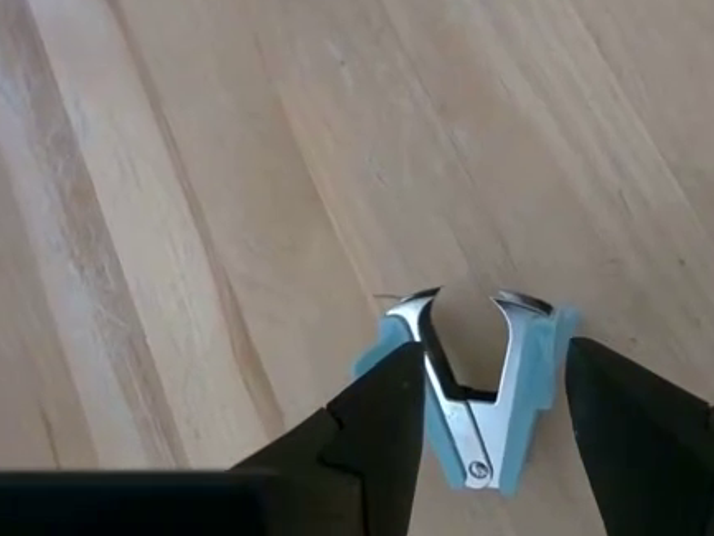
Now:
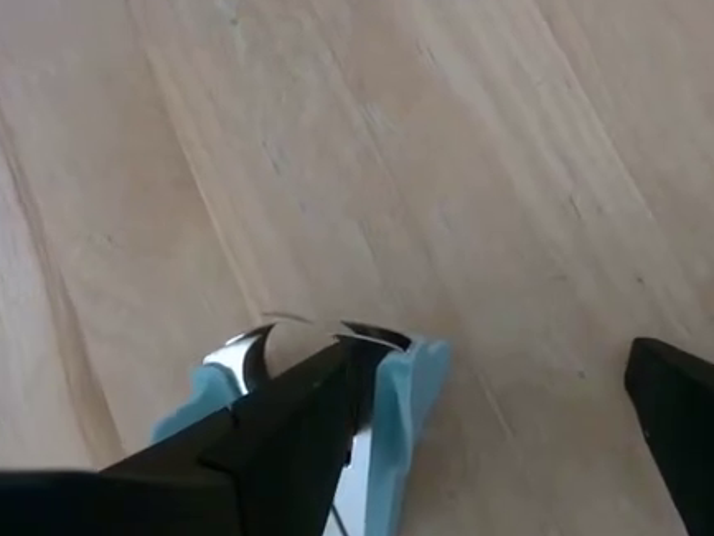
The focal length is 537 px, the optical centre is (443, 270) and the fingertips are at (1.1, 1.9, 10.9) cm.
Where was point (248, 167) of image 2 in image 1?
[358, 180]
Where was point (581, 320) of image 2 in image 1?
[632, 296]
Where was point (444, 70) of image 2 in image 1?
[511, 91]
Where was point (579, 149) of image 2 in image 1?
[626, 150]
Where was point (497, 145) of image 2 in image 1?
[556, 152]
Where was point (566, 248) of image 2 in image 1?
[616, 236]
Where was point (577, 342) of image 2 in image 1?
[630, 314]
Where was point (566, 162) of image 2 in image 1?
[615, 162]
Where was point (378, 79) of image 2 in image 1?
[458, 103]
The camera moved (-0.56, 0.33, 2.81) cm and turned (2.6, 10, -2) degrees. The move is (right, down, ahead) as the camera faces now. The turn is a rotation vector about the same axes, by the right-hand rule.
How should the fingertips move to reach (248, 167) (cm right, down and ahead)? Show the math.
Match in image 1: (358, 180)
Lens distortion: small
Corrected for the turn = (358, 180) rotated by (-2.6, -10, 2) degrees = (262, 197)
Parallax in y = 197 − 167 = 30 px
Pixels from centre = 197 − 270 = -73 px
Depth = (focal length × move down − pixels from centre × move ahead) / parallax = (537 × 0.33 − (-73) × 2.81) / 30 = (177.21 − (-205.13)) / 30 = 382.34 / 30 = 12.7 cm
Right of the camera = (x − centre x) × depth / focal length = (248 − 443) × 12.7 / 537 = -4.6 cm
Down from the camera = (y − centre y) × depth / focal length = (167 − 270) × 12.7 / 537 = -2.4 cm
Offset = (right, down, depth) − fingertips = (-4.6, -2.4, 12.7) − (1.1, 1.9, 10.9) = (-5.7, -4.3, 1.8) cm
Between the fingers? no
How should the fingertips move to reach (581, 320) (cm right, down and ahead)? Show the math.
Match in image 1: (632, 296)
Lens distortion: small
Corrected for the turn = (632, 296) rotated by (-2.6, -10, 2) degrees = (531, 324)
Parallax in x = 531 − 581 = -50 px
Pixels from centre = 531 − 443 = 88 px
Depth = (focal length × move right − pixels from centre × move ahead) / parallax = (537 × (-0.56) − 88 × 2.81) / (-50) = (-300.72 − 247.28) / (-50) = -548 / (-50) = 11.0 cm
Right of the camera = (x − centre x) × depth / focal length = (581 − 443) × 11.0 / 537 = 2.8 cm
Down from the camera = (y − centre y) × depth / focal length = (320 − 270) × 11.0 / 537 = 1.0 cm
Offset = (right, down, depth) − fingertips = (2.8, 1.0, 11.0) − (1.1, 1.9, 10.9) = (1.7, -0.9, 0.1) cm
Between the fingers? yes
